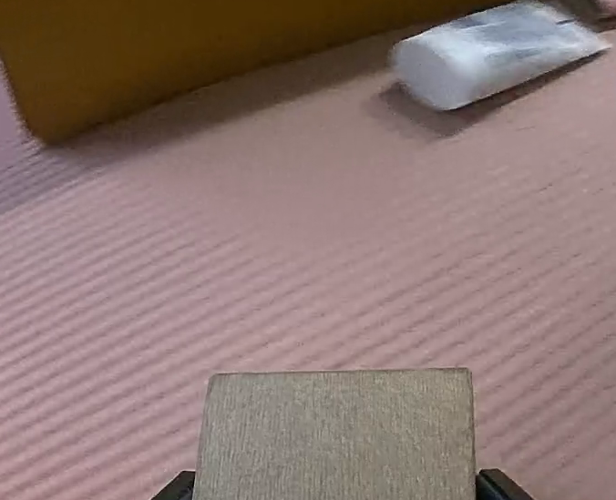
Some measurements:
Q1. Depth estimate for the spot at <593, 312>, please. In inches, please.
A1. 8.5 in.

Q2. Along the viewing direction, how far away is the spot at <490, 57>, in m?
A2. 0.270 m.

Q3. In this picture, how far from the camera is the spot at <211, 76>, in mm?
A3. 299 mm.

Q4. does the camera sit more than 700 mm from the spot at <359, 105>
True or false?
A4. False.

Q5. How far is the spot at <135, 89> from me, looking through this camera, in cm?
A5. 28.6 cm.

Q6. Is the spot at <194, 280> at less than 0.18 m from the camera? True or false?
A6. False.

